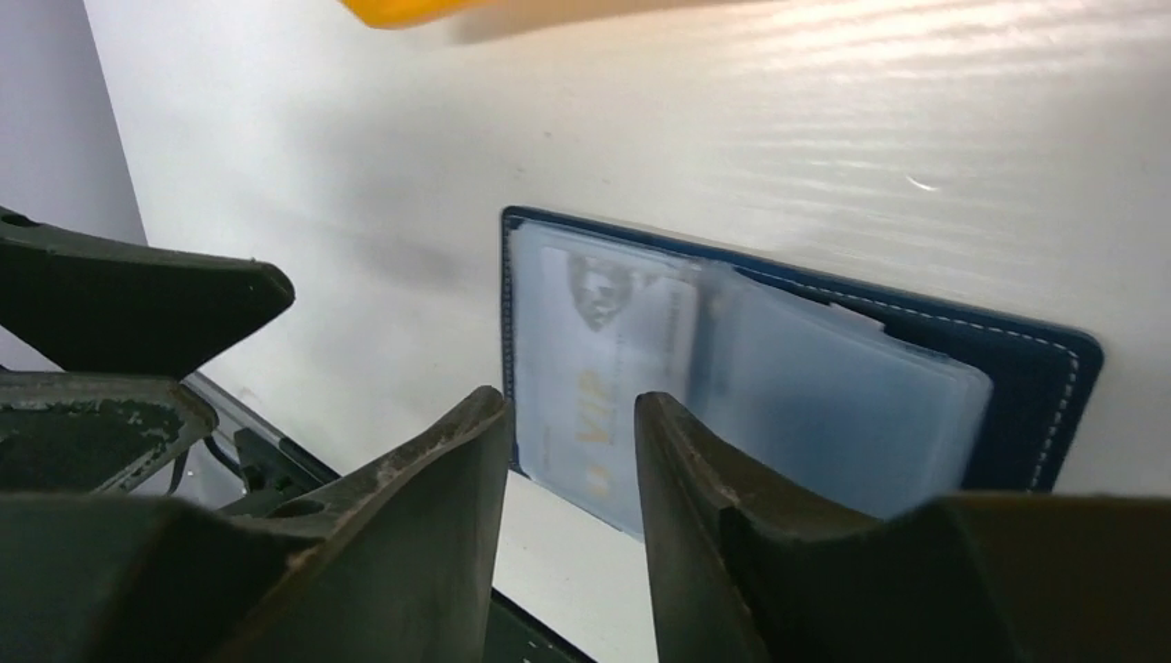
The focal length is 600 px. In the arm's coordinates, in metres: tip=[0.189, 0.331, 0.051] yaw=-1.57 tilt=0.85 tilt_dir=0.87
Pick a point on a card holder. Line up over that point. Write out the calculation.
Card holder: at (1034, 358)
Spot straight below the gripper: (648, 361)
Gap right in the picture ≈ 0.087 m
Gap up in the picture ≈ 0.024 m
Picture right, in the arm's axes = (cos(yaw), sin(yaw)) = (cos(-1.57), sin(-1.57)) = (0.001, -1.000)
Picture up, in the arm's axes = (-sin(yaw), cos(yaw)) = (1.000, 0.001)
Move = gap right × picture right + gap up × picture up = 0.087 × (0.001, -1.000) + 0.024 × (1.000, 0.001) = (0.024, -0.087) m
New position = tip + move = (0.189, 0.331) + (0.024, -0.087) = (0.213, 0.244) m
Distance to move = √(0.024² + (-0.087)²) = 0.090 m
Lined up before the move (within 0.02 m)? 0.090 ≥ 0.02, so no
